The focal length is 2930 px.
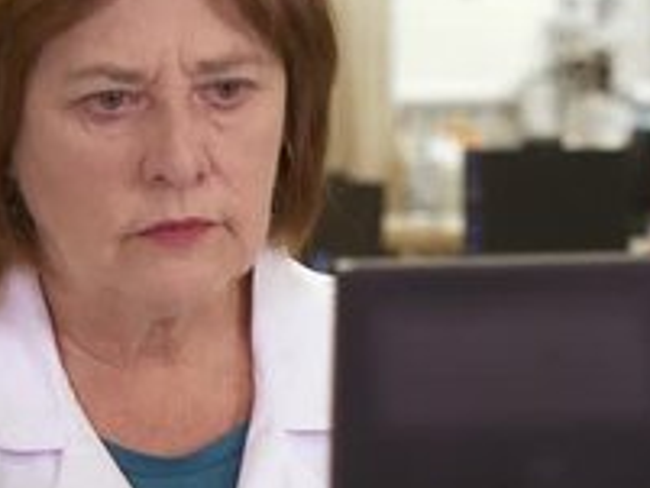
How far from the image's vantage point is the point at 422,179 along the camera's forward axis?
10411mm

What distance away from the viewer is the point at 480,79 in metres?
11.3

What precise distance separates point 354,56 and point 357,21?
157 millimetres

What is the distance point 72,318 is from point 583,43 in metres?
9.21

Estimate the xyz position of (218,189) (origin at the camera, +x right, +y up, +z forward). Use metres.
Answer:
(-0.07, 0.04, 1.99)

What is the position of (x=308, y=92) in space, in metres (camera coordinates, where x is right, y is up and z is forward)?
(-0.01, 0.11, 2.10)

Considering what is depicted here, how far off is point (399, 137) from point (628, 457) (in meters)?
9.62

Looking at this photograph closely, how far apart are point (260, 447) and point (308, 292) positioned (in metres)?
0.16

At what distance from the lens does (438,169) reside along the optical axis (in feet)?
34.0

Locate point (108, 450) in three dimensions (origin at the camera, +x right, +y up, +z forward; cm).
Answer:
(-15, -14, 199)

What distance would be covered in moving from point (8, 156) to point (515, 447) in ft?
2.35

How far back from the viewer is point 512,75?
1140 centimetres

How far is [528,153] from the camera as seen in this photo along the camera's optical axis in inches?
260

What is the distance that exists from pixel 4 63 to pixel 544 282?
0.69 m

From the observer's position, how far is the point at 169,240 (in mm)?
2000

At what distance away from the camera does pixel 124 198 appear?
1986mm

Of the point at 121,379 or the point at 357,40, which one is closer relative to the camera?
the point at 121,379

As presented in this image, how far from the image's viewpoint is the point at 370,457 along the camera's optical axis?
4.54 feet

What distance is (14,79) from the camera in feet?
6.52
